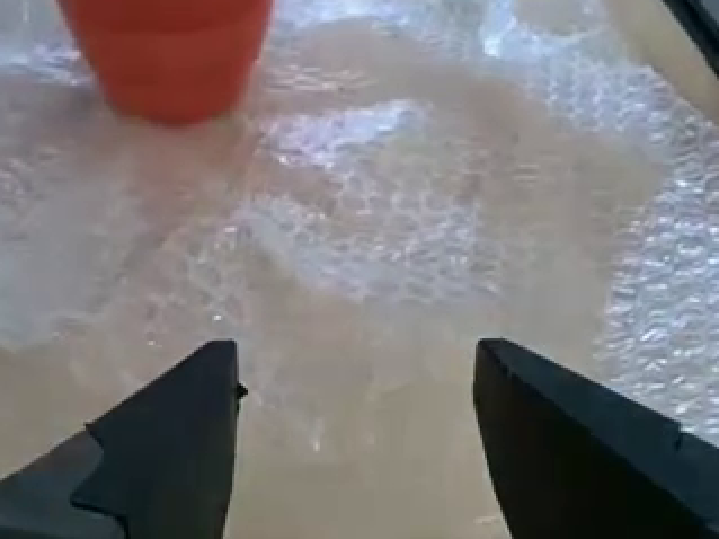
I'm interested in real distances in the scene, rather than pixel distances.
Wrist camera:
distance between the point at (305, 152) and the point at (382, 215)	4.3 centimeters
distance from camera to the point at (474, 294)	25.9 centimeters
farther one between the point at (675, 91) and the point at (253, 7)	The point at (675, 91)
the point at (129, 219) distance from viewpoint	26.5 centimeters
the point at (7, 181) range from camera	26.9 centimeters
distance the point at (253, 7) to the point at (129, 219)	9.0 centimeters
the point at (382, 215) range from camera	27.6 centimeters
